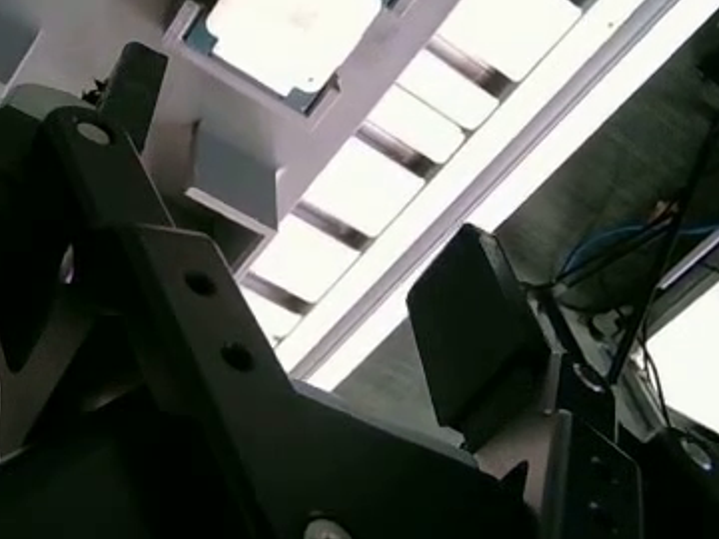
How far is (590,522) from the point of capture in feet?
0.288

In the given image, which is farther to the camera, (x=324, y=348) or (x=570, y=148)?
(x=324, y=348)

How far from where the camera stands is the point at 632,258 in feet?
4.502

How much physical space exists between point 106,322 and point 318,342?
260mm

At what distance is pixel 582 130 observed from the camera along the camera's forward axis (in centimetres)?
29.6

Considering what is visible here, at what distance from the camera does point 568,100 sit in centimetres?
28.9

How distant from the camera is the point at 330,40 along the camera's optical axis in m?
0.240

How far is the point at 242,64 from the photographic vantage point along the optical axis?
24.3 centimetres

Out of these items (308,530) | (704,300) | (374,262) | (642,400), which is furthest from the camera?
(704,300)

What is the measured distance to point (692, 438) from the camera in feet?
0.397

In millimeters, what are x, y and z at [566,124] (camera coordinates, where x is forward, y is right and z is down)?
(293, 73, -52)

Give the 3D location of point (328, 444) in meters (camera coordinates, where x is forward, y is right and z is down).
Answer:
(0.076, -0.003, 0.016)

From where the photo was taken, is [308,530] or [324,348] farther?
[324,348]

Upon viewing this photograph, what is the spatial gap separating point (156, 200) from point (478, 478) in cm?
5.1

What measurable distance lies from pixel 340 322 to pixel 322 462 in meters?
0.268

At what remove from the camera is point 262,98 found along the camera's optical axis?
0.252m

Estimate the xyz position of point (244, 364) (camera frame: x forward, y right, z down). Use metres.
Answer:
(0.080, -0.012, 0.010)

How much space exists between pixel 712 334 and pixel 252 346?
1426 millimetres

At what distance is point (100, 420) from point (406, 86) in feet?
0.729

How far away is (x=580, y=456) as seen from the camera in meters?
0.098

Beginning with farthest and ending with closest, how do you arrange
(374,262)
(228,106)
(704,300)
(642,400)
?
(704,300) → (642,400) → (374,262) → (228,106)
